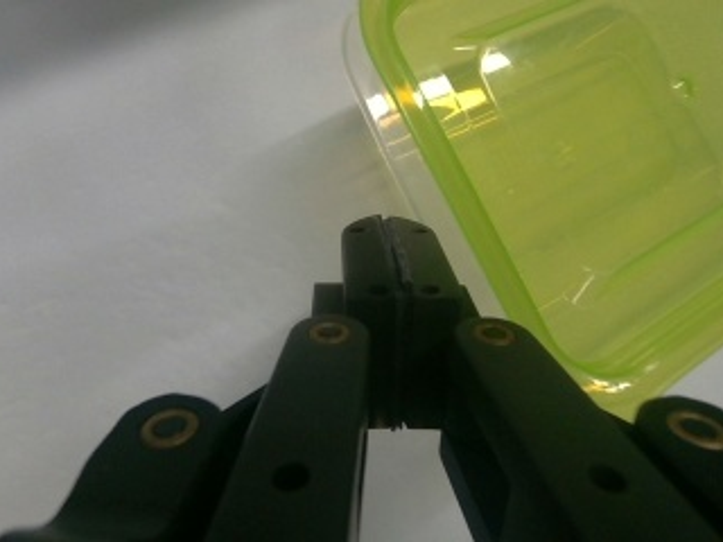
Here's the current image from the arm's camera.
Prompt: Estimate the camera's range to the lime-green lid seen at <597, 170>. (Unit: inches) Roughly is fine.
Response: about 7 inches

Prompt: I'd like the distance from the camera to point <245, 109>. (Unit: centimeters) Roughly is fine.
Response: about 14 centimeters

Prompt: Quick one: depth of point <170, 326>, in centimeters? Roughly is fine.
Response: about 13 centimeters

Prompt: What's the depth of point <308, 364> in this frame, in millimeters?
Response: about 70 millimeters

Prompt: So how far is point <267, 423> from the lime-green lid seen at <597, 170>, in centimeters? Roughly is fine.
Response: about 16 centimeters

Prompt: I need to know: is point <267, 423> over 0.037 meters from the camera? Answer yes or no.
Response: yes

